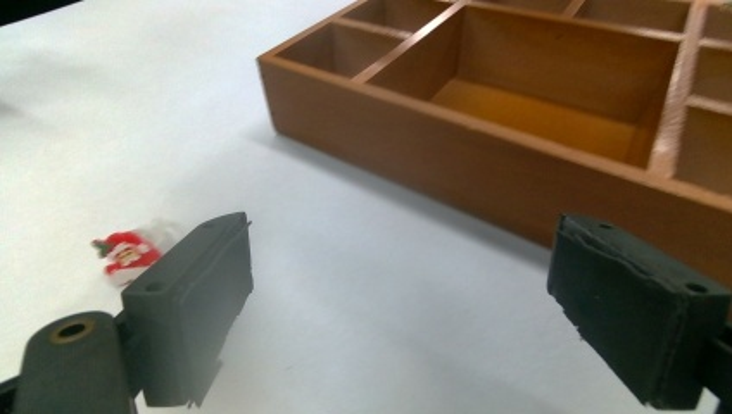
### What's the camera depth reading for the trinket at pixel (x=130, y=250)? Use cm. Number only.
16.1

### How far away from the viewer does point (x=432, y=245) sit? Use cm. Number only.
17.7

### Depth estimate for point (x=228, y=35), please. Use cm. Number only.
35.5

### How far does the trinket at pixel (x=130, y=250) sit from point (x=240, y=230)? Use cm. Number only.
10.0

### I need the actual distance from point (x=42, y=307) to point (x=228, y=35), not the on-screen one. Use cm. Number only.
28.1

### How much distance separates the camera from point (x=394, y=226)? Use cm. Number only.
18.6

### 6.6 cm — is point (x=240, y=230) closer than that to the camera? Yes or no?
No

